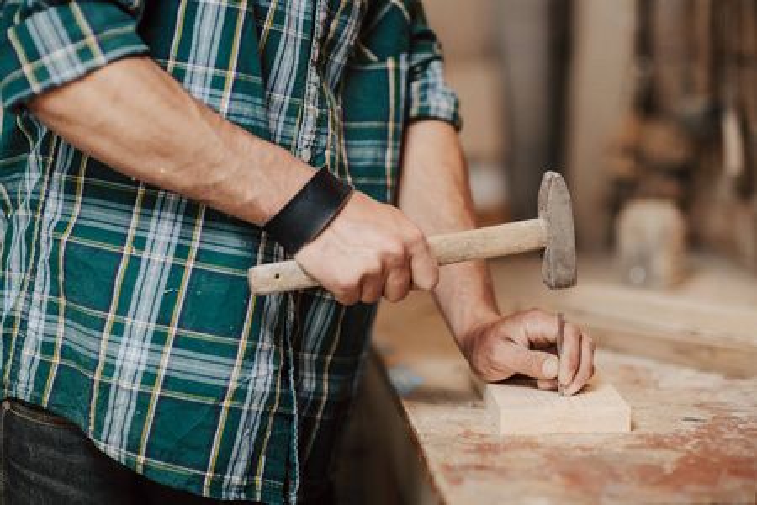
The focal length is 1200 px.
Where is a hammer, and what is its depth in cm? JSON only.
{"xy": [476, 246], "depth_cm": 112.4}
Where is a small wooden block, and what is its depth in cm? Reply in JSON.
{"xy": [557, 409], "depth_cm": 110.7}
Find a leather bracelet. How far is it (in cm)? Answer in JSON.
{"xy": [308, 211], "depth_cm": 105.1}
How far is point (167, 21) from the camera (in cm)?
107.0
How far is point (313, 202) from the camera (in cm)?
105.4
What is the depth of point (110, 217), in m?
1.093
